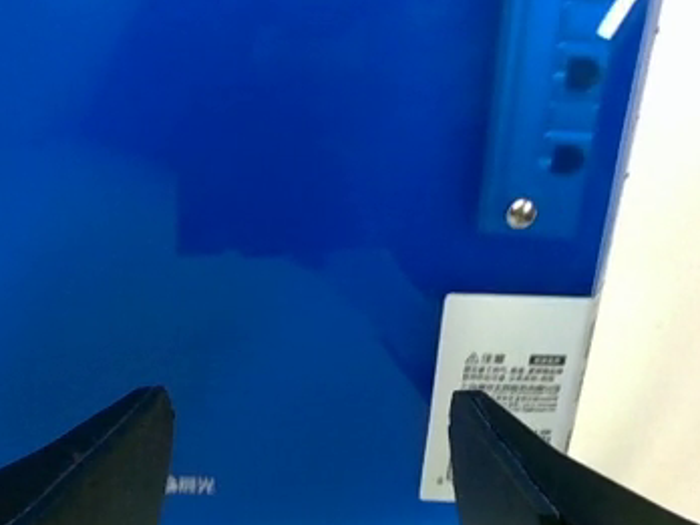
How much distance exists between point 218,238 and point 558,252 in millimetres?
94

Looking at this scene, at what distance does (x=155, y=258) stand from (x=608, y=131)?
126 millimetres

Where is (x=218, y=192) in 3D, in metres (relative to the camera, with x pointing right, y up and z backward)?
(-0.035, 0.018, -0.208)

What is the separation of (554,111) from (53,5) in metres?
0.127

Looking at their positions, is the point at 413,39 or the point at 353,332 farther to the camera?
the point at 353,332

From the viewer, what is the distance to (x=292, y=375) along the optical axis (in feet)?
0.745

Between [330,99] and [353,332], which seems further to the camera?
[353,332]

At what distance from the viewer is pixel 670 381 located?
247mm

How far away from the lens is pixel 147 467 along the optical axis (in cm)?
13.5

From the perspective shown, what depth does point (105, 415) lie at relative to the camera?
122mm

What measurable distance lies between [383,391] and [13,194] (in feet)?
0.378

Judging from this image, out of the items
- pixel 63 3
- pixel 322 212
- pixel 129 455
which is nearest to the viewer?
pixel 129 455

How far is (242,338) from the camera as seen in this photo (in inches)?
8.73

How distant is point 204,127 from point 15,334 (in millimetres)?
80

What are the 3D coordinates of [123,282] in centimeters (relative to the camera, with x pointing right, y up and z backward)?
(-6.2, -0.6, -21.4)

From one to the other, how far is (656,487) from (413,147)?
14.8 centimetres

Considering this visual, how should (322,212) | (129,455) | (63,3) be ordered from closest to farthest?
(129,455) < (63,3) < (322,212)

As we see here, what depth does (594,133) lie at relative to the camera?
0.212 metres

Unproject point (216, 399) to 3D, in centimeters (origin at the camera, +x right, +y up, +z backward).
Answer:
(-3.9, -4.0, -22.8)

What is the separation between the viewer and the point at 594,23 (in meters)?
0.202

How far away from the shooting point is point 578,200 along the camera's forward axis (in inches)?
8.54

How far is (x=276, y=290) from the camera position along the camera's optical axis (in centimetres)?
21.8

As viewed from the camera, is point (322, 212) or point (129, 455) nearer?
point (129, 455)
